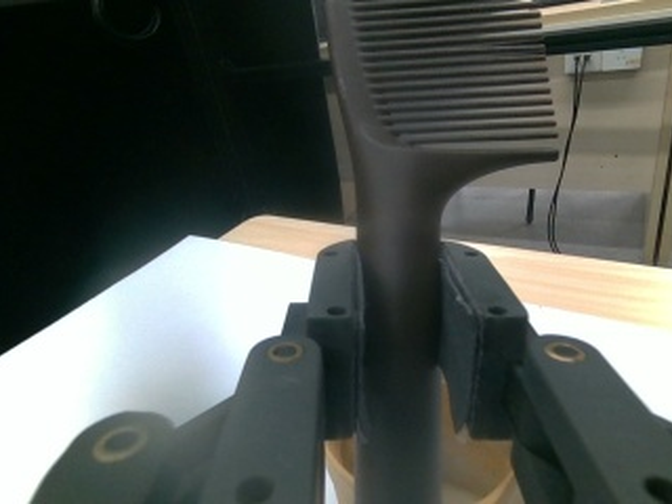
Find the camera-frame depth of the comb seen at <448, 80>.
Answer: About 84 mm.
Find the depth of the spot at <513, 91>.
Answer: About 82 mm.
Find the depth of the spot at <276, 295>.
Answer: About 393 mm.
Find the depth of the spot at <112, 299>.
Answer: About 452 mm.
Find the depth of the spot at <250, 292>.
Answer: About 404 mm.
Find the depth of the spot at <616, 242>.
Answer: About 1453 mm.
